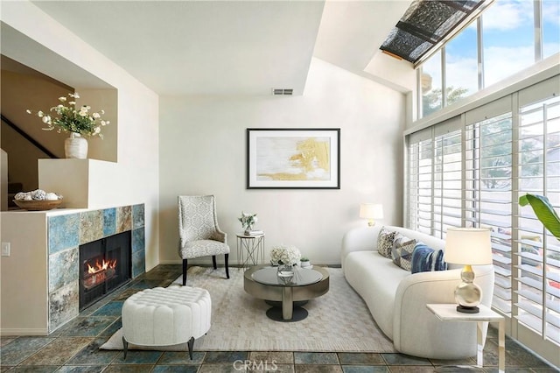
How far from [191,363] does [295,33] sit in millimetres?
3120

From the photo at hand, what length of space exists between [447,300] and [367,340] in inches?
30.0

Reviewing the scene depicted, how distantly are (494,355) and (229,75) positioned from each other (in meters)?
4.17

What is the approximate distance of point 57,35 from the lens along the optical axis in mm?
3027

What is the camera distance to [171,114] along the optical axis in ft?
17.5

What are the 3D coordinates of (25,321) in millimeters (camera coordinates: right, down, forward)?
(-2240, 1191, 2775)

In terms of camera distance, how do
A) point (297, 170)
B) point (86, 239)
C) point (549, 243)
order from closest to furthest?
point (549, 243), point (86, 239), point (297, 170)

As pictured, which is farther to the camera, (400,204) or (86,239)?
(400,204)

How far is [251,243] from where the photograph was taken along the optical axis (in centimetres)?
528

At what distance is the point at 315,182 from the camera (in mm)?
5281

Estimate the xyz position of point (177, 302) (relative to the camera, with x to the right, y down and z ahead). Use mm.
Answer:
(-832, 938, 2549)

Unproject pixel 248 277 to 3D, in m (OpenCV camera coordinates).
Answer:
(-0.34, 0.96, 3.32)

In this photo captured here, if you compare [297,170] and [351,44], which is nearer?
[351,44]

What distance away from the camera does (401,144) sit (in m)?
5.33

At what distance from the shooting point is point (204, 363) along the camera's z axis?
2.35 m

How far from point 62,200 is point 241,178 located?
2.59 meters

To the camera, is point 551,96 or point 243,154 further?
point 243,154

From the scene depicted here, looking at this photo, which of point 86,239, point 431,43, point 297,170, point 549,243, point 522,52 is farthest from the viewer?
point 297,170

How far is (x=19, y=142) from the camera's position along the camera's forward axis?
4695 mm

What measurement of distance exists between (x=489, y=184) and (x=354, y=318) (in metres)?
1.85

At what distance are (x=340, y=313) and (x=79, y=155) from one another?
3.28 meters

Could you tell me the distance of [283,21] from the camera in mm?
3002

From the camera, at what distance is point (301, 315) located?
317 cm
